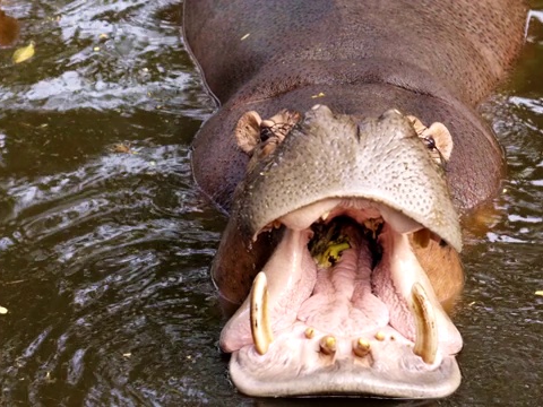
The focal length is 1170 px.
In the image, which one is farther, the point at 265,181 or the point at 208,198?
the point at 208,198

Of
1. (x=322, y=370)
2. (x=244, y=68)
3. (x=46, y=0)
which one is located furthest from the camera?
(x=46, y=0)

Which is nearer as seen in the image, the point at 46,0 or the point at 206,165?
the point at 206,165

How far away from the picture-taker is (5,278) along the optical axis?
521 centimetres

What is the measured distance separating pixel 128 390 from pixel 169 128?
2.64 metres

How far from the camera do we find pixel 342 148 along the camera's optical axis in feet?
13.2

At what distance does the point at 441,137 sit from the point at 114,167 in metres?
2.05

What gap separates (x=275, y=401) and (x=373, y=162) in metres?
0.96

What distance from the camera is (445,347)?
4310 millimetres

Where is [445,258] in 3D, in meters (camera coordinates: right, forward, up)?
(0.73, 4.91, -0.23)

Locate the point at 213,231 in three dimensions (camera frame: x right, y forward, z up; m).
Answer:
(-0.28, 5.66, -0.13)

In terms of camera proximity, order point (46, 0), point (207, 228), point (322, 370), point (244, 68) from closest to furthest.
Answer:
point (322, 370) < point (207, 228) < point (244, 68) < point (46, 0)

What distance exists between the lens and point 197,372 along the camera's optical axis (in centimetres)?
445

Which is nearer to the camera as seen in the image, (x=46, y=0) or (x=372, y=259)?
(x=372, y=259)

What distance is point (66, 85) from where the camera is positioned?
282 inches

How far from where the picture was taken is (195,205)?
5.91m

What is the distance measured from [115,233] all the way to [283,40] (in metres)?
1.73

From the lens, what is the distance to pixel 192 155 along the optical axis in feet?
21.0

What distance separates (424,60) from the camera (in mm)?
6510

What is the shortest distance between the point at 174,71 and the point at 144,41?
0.51 m

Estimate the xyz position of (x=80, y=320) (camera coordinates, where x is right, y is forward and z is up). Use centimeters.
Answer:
(-79, 485, -48)

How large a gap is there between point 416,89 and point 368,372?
2.32 meters

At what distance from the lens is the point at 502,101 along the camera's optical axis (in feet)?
23.1
